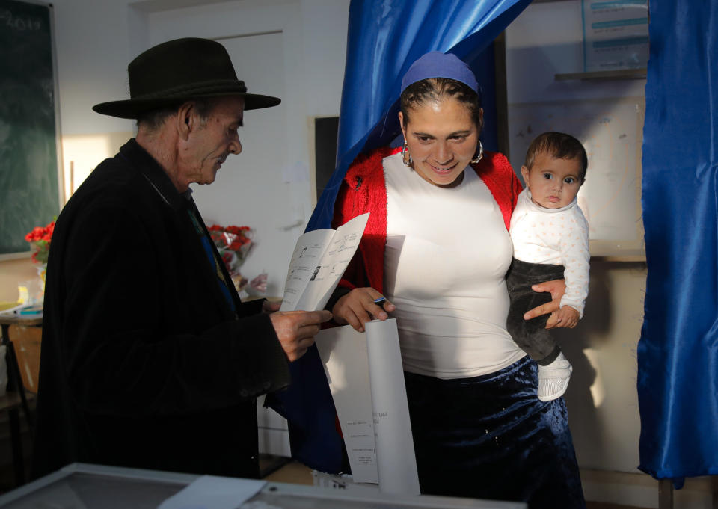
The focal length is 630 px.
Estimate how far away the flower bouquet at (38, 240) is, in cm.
334.6
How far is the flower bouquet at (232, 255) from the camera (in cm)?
318.7
